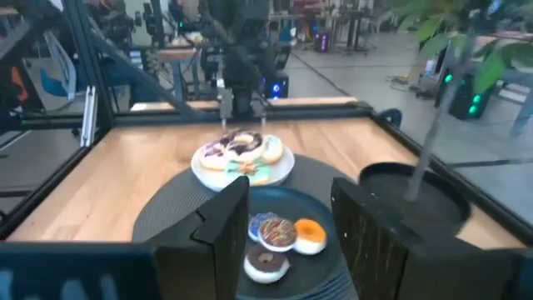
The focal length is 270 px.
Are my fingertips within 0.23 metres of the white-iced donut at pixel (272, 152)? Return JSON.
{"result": false}

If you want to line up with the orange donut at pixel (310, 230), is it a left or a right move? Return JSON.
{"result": "right"}

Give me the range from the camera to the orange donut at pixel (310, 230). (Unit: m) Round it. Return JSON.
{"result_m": 0.35}

